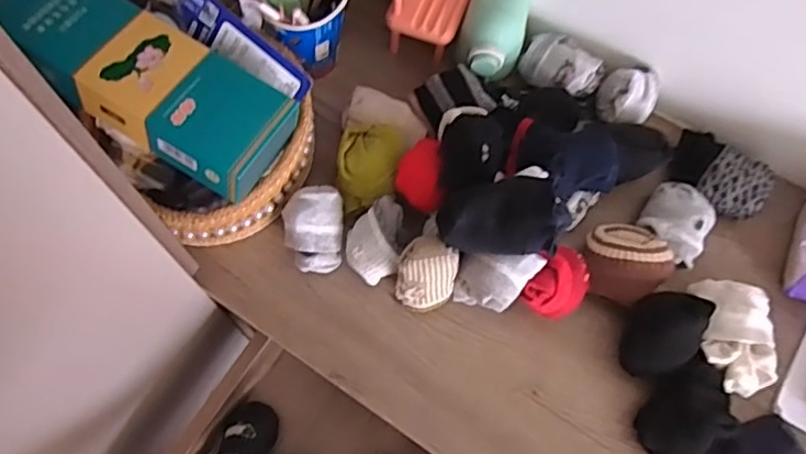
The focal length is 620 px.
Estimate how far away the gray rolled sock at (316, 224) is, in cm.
61.4
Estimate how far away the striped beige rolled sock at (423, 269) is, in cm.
59.1
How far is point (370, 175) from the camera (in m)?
0.600
